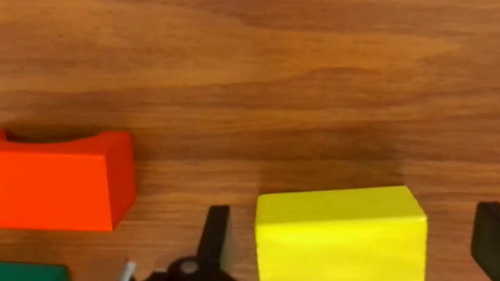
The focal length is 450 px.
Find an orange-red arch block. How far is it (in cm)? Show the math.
Position in the image: (24, 191)
Edges: (30, 229), (33, 143)
Size in the image = √((33 - 30)² + (229 - 143)²) = 86 px
Real size ≈ 3.1 cm
Distance from the camera = focal length × real size / size in the image = 450 × 3.1 / 86 = 16.2 cm
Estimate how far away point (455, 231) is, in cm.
18.9
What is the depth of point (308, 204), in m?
0.170
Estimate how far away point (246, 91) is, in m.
0.170
